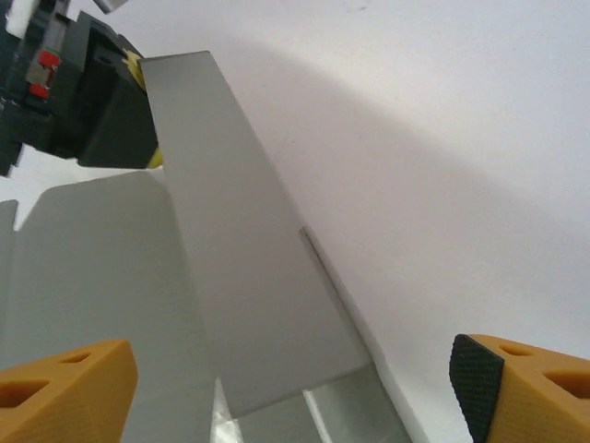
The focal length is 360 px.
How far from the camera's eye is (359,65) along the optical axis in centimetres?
27.3

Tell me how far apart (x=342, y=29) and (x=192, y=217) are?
22.8cm

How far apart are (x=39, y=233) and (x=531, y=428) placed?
34.8cm

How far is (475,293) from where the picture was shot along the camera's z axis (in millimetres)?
221

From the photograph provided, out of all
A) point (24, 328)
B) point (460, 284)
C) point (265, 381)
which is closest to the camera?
point (265, 381)

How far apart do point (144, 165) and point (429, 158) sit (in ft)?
0.601

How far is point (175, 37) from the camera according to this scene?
31.7 centimetres

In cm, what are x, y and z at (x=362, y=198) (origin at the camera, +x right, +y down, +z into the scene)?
(4.6, -1.5, 24.9)

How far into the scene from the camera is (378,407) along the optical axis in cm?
21.8

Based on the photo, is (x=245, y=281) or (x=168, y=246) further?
(x=168, y=246)

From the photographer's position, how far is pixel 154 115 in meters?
0.162

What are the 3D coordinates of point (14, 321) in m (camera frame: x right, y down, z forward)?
(-0.222, 0.079, 0.280)

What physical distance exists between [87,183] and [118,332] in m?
0.129

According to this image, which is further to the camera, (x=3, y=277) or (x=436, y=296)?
(x=3, y=277)

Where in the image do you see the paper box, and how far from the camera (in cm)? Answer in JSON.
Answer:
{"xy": [240, 268], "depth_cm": 11.5}

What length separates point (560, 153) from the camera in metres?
0.229

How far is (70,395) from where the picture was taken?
0.231 feet

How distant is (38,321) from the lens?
0.276 meters
